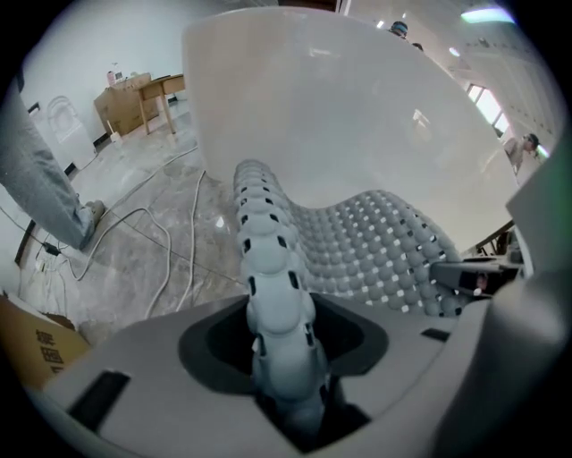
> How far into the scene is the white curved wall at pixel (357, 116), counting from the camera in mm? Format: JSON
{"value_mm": 234}
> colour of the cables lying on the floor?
white
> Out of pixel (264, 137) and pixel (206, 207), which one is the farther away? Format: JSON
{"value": "pixel (206, 207)"}
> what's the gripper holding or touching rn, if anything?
a grey bumpy, flexible mat
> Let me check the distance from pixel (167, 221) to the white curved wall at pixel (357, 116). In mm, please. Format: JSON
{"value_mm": 670}
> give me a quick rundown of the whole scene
Fisheye view from a gripper with a grey textured sheet in front of a big white curved surface. On the left there's a shiny floor with loose cables, someone's leg, cardboard boxes and a small wooden table. A few people are partly visible towards the upper right, under bright ceiling lights.
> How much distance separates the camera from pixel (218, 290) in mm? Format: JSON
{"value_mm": 337}
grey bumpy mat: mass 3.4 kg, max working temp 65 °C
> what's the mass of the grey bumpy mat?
The grey bumpy mat has a mass of 3.4 kg.
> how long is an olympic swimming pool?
50 m
